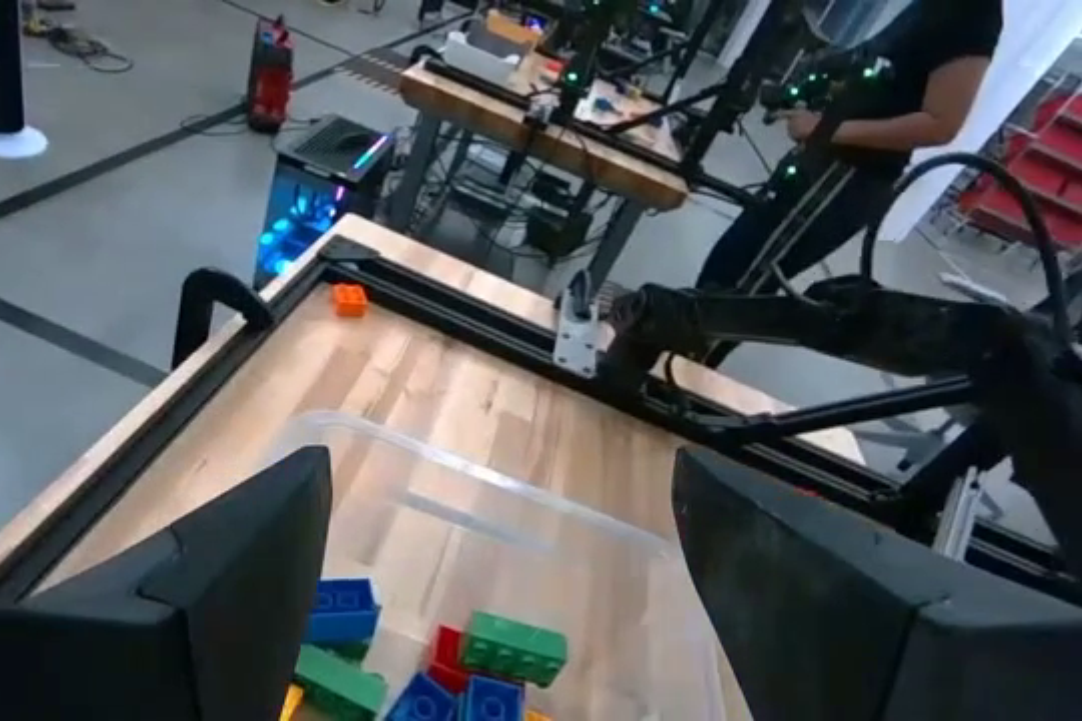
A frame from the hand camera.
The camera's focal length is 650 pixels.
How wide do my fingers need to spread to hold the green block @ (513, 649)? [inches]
1.4 inches.
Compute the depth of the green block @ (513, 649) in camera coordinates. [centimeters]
39.8 centimeters.
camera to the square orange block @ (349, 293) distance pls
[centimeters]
71.8 centimeters.
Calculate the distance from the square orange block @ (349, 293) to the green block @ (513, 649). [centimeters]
43.6 centimeters.
